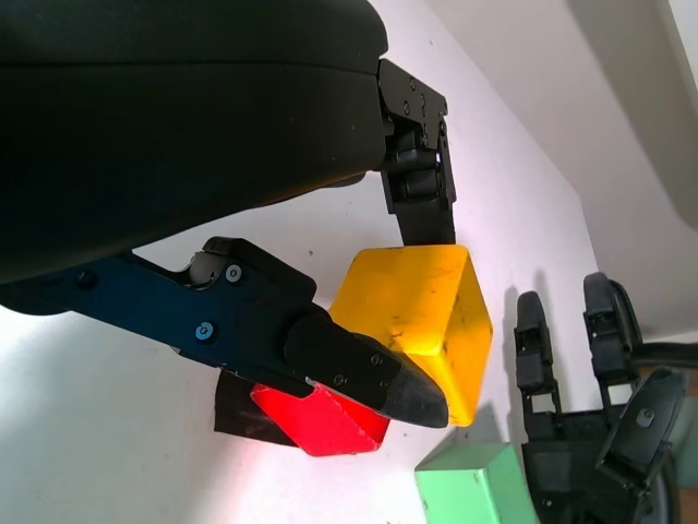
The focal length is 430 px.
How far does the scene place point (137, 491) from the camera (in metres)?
0.16

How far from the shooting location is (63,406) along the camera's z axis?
0.474 ft

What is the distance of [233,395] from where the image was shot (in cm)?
19.2

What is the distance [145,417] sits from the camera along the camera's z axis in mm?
163

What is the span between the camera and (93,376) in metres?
0.15

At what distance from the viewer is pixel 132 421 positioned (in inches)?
6.28

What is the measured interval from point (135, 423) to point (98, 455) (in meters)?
0.01

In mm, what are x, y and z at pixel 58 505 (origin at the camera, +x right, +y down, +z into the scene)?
(-95, 80, 139)

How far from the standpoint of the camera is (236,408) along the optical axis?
192 millimetres

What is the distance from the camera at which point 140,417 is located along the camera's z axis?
0.531 feet

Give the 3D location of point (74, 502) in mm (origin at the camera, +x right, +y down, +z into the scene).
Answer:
(-92, 81, 142)

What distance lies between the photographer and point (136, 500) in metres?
0.16

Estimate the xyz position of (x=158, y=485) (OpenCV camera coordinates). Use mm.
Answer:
(-73, 86, 163)
